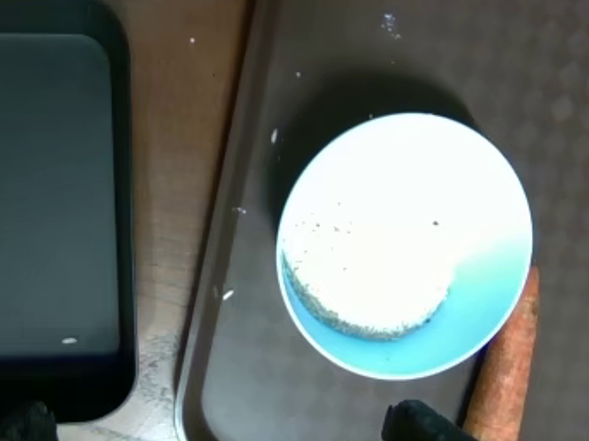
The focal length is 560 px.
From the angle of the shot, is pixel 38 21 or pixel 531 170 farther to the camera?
pixel 531 170

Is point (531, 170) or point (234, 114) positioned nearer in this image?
point (234, 114)

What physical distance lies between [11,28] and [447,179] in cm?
22.2

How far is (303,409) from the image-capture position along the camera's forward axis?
0.30 meters

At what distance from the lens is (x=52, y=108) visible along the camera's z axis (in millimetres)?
254

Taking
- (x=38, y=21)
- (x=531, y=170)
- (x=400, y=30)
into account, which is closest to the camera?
(x=38, y=21)

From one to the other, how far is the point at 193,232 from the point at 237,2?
11.6 cm

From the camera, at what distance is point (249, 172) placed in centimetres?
28.3

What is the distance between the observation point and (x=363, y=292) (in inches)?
11.53

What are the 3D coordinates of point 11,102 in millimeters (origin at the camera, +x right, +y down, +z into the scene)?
(-134, -56, 249)

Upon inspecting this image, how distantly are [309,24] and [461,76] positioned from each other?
0.09 meters

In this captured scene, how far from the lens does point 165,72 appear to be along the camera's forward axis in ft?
0.88

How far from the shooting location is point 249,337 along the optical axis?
29.3 cm

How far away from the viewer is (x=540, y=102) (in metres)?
0.32

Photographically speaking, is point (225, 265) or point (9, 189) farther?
point (225, 265)

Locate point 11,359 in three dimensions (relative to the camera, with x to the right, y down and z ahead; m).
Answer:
(-0.142, 0.070, 0.261)

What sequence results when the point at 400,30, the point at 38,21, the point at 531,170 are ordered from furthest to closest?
the point at 531,170 > the point at 400,30 > the point at 38,21

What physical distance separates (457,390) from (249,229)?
0.15 meters

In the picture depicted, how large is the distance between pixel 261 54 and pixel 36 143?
0.387ft

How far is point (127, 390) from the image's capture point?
0.810ft

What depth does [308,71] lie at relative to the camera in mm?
286

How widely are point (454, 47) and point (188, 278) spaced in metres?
0.18

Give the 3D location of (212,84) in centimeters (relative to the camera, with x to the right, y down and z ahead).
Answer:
(-4.1, -6.7, 27.5)
